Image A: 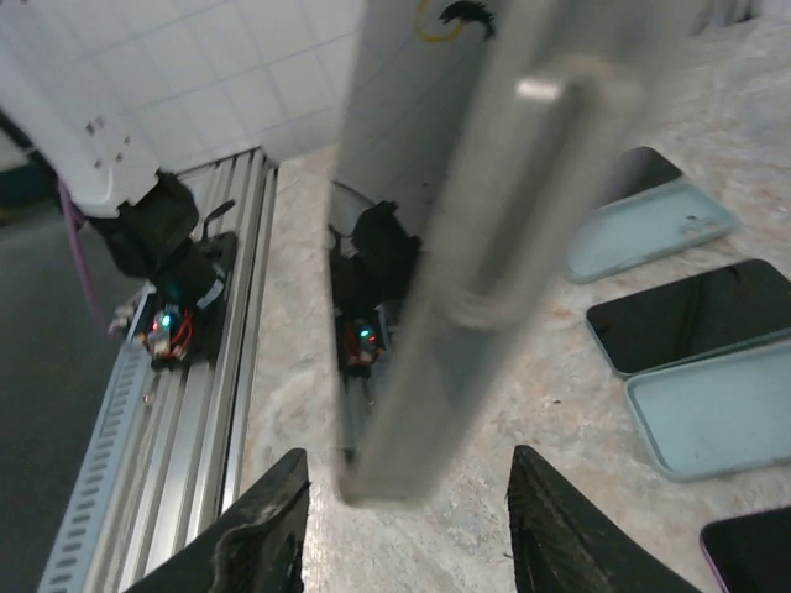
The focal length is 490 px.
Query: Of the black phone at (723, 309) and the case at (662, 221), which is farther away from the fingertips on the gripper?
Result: case
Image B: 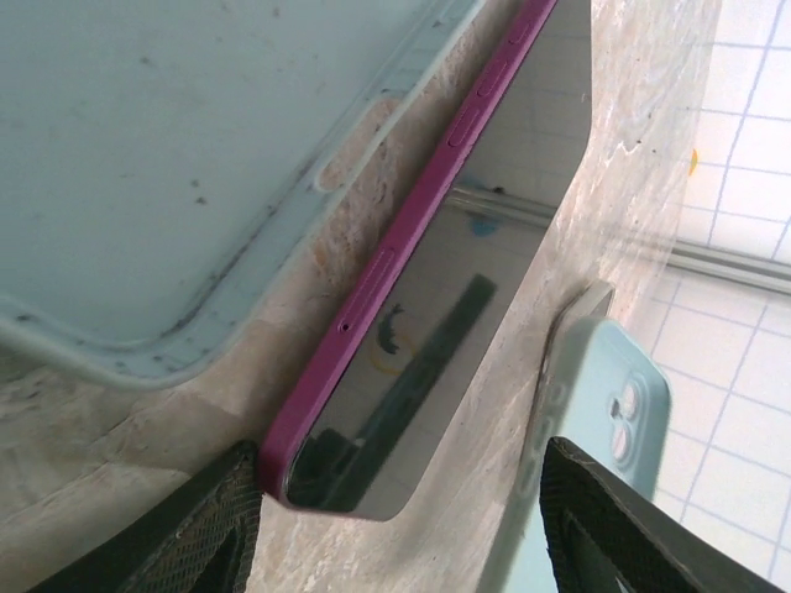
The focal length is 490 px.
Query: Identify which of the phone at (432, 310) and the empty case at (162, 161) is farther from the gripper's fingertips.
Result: empty case
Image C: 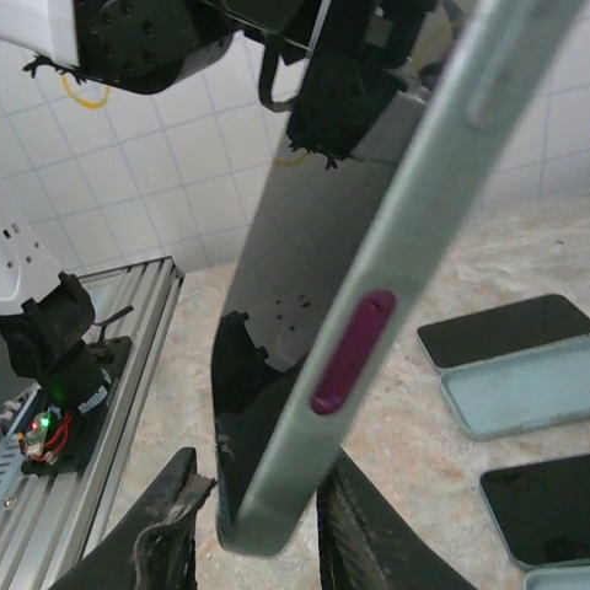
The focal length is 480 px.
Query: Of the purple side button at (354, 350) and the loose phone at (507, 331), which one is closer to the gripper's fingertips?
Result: purple side button
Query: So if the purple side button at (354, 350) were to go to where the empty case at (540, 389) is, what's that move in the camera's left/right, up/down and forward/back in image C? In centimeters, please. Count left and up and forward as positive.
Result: [-23, -7, +33]
